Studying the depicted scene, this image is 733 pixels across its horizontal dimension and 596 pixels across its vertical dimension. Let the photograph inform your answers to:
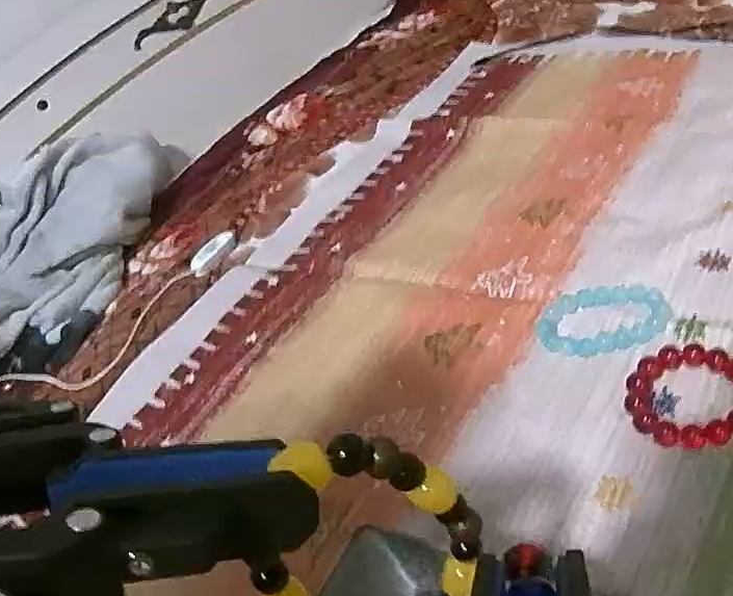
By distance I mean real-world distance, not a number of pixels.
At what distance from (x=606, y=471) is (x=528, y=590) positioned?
7.45 inches

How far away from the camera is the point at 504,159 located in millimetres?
548

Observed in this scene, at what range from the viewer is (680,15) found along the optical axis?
67.2 cm

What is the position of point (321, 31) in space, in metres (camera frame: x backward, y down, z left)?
(-1.021, -0.450, 0.097)

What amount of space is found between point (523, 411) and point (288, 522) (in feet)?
0.743

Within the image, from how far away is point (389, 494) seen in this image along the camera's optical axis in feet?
1.041

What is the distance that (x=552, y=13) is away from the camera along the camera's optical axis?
0.795 m

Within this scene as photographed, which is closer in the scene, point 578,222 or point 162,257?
point 578,222

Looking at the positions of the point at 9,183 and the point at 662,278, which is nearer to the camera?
the point at 662,278

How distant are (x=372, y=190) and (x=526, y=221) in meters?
0.182

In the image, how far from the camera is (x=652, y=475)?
268 mm

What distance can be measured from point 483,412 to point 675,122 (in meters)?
0.334

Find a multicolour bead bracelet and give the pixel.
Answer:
[529,594]

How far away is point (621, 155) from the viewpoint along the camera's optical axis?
48.2cm

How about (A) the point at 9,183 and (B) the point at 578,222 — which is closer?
(B) the point at 578,222

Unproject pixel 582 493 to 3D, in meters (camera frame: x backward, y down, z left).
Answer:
(-0.277, 0.091, -0.100)

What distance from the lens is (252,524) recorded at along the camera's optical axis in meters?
0.121

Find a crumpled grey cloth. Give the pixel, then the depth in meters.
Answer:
(35, 249), 0.619 meters

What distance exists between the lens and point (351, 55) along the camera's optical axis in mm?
928

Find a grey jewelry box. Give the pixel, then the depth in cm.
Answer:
(378,581), 23.2 cm
